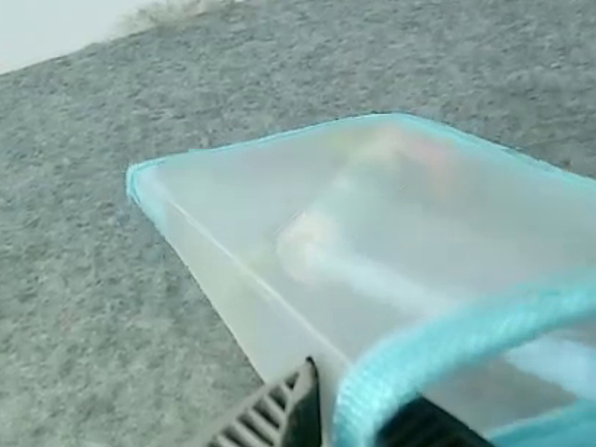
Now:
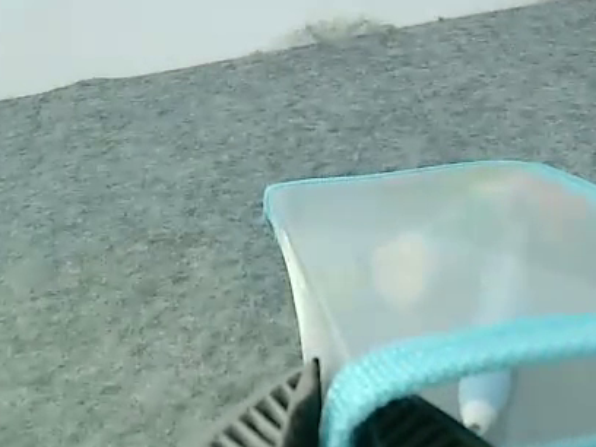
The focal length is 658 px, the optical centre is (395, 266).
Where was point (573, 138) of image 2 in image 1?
[422, 92]
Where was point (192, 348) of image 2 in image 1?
[47, 366]
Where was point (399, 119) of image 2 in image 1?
[247, 95]
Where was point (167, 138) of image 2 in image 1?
[0, 148]
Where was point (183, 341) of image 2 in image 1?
[37, 361]
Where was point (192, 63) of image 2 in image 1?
[21, 65]
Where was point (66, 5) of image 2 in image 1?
out of view
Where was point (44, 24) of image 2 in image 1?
out of view
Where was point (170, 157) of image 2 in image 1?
[5, 168]
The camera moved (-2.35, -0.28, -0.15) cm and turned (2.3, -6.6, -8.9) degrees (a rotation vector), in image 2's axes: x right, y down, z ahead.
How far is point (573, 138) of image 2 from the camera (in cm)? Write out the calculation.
Same point in image 1: (422, 92)
Lens distortion: small
Corrected for the turn = (422, 92) rotated by (-2.3, 6.6, 8.9) degrees = (523, 130)
Disparity in x = 523 - 573 = -50 px
Pixels from centre = 523 - 395 = 128 px
Depth = (focal length * move right - pixels from centre * move ahead) / disparity = (658 * (-2.35) - 128 * (-0.15)) / (-50) = (-1546.3 - (-19.2)) / (-50) = -1527.1 / (-50) = 30.5 cm
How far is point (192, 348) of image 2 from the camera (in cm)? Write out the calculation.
Same point in image 1: (47, 366)
Lens distortion: small
Corrected for the turn = (47, 366) rotated by (-2.3, 6.6, 8.9) degrees = (125, 340)
Disparity in x = 125 - 192 = -67 px
Pixels from centre = 125 - 395 = -270 px
Depth = (focal length * move right - pixels from centre * move ahead) / disparity = (658 * (-2.35) - (-270) * (-0.15)) / (-67) = (-1546.3 - 40.5) / (-67) = -1586.8 / (-67) = 23.7 cm
